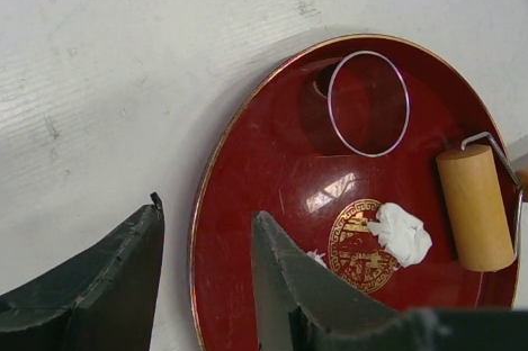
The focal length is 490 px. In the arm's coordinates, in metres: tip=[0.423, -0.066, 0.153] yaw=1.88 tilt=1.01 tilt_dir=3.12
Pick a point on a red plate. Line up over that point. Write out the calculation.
Red plate: at (278, 171)
Where the gripper would land: (99, 202)
Offset right in the image ≈ 0.118 m
Offset up in the image ≈ 0.020 m
Image right, in the arm's axes = (cos(yaw), sin(yaw)) = (cos(1.88), sin(1.88)) = (-0.304, 0.953)
Image up, in the arm's axes = (-sin(yaw), cos(yaw)) = (-0.953, -0.304)
Move = offset right · image right + offset up · image up = 0.118 · (-0.304, 0.953) + 0.020 · (-0.953, -0.304) = (-0.055, 0.106) m
Goal = tip + move = (0.423, -0.066) + (-0.055, 0.106) = (0.368, 0.040) m
Length of the move = √((-0.055)² + 0.106²) = 0.119 m
Lined up before the move (within 0.02 m)? 0.119 ≥ 0.02, so no
